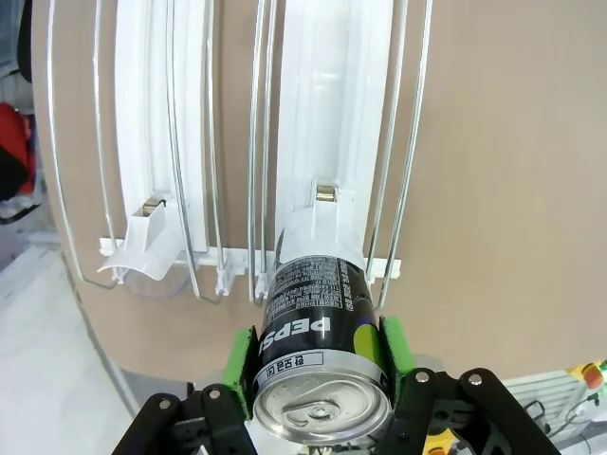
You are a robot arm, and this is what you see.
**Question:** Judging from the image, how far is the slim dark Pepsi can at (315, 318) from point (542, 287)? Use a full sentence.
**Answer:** As the crow flies, the slim dark Pepsi can at (315, 318) to point (542, 287) is 27 centimetres.

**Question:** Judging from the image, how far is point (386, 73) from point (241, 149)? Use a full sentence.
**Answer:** As the crow flies, point (386, 73) to point (241, 149) is 11 centimetres.

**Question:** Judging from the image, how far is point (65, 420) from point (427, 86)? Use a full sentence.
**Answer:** As the crow flies, point (65, 420) to point (427, 86) is 189 centimetres.

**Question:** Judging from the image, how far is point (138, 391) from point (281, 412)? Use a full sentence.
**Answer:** As the crow flies, point (138, 391) to point (281, 412) is 215 centimetres.

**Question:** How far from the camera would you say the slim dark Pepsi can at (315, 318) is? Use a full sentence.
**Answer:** Seen from the camera, the slim dark Pepsi can at (315, 318) lies at a depth of 13 centimetres.

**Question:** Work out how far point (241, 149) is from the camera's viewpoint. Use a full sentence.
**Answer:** The camera is separated from point (241, 149) by 22 centimetres.

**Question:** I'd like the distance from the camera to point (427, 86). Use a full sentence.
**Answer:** Measured from the camera, point (427, 86) is 20 centimetres away.

